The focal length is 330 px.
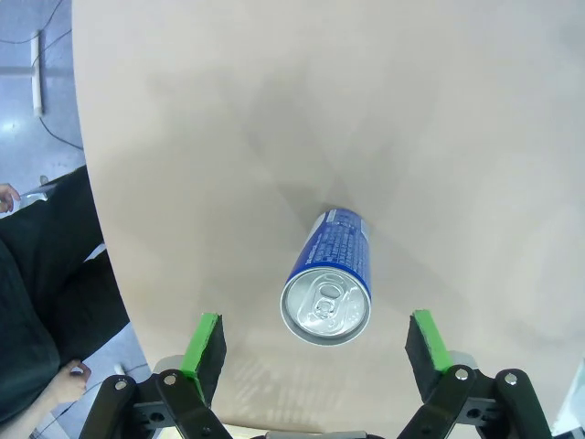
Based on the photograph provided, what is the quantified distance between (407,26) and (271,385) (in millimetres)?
410

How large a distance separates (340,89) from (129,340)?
6.023 feet

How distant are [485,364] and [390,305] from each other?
0.15 m

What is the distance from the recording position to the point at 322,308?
0.18 m

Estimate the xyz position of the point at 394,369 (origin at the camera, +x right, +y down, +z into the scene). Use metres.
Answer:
(0.114, 0.161, 0.334)

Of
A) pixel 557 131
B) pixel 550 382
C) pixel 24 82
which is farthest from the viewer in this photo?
pixel 24 82

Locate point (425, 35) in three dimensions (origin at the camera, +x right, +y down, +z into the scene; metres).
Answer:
(0.115, -0.163, 0.236)

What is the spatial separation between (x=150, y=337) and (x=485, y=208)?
16.34 inches

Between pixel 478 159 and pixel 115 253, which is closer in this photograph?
pixel 478 159

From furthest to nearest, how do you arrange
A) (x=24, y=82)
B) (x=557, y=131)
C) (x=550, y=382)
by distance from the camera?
(x=24, y=82), (x=550, y=382), (x=557, y=131)

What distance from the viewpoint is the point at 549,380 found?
30.1 cm

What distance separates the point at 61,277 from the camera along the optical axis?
0.58 m

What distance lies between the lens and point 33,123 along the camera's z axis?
53.43 inches

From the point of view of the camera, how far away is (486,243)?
0.28 metres

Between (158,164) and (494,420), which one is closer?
(494,420)

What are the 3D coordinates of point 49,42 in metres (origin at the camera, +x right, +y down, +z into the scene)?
(-1.255, -0.948, 1.196)

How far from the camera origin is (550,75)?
21.9 centimetres

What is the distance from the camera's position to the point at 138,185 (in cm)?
32.9

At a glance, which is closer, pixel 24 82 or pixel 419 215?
pixel 419 215

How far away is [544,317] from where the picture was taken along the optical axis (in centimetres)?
28.3

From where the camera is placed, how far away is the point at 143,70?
0.29 m

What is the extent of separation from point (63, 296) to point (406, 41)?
75.0cm

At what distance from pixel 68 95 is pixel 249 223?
61.49 inches
